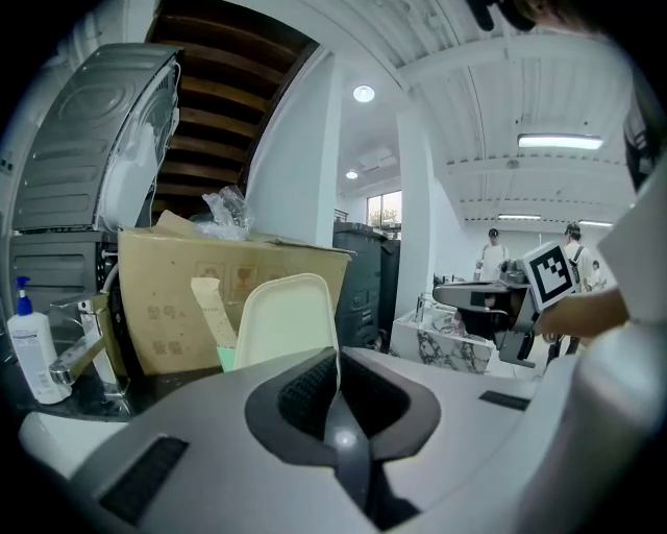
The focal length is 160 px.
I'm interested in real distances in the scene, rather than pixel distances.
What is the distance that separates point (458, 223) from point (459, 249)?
0.875 meters

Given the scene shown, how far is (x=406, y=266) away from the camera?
1.204 m

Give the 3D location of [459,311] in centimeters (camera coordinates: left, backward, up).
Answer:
(-19.8, -21.0, -6.9)

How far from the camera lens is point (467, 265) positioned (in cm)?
426.5

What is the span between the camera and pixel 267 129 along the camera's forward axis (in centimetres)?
143.3

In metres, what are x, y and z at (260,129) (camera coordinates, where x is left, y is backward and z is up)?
(0.718, -1.126, 1.323)

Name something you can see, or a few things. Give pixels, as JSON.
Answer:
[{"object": "soap dish", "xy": [289, 318]}]

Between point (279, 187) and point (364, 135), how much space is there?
13.426 feet

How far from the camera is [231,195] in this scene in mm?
371

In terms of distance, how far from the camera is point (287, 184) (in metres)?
0.894

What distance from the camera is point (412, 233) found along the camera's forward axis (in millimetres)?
1163

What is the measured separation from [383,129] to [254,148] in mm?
3609

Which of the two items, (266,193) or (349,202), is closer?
(266,193)

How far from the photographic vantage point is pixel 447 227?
4.615 metres

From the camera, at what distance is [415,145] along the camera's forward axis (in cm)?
107.7

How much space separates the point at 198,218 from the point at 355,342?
55.85 inches

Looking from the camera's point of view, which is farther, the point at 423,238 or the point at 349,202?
the point at 349,202

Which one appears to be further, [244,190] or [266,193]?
[244,190]
